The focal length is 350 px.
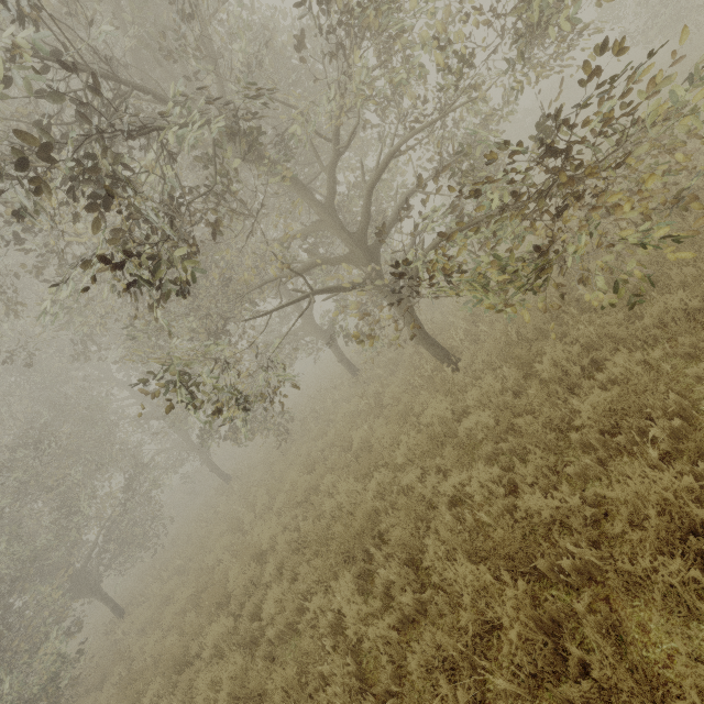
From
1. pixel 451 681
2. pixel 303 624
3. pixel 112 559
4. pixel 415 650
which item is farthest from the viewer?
pixel 112 559

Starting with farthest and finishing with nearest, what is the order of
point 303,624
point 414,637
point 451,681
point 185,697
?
point 185,697 → point 303,624 → point 414,637 → point 451,681

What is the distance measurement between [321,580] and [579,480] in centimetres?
411

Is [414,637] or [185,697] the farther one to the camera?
[185,697]

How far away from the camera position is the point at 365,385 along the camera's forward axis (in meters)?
12.5

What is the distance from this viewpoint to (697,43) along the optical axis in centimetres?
1194

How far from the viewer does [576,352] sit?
4852 millimetres

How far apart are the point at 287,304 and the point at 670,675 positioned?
5.63 meters

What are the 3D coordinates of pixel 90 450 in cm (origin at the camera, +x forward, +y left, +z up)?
(1403, 1041, -392)

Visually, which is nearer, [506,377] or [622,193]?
[622,193]

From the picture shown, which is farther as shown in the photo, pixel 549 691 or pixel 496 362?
pixel 496 362

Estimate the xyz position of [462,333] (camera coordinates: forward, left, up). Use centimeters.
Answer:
(855, -269, 44)

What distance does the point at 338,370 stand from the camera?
61.3 feet

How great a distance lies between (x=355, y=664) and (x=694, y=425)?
4479 mm

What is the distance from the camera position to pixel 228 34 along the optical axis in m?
7.75

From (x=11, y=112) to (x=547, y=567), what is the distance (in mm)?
10307

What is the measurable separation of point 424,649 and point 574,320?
4663mm

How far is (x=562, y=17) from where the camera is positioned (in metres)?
3.95

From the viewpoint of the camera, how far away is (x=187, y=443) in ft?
58.5

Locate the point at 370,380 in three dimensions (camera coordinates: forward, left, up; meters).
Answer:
(12.20, -0.63, -0.97)

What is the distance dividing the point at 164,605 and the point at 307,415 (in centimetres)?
760

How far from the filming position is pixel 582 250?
12.6 feet

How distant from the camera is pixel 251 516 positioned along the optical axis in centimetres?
1078
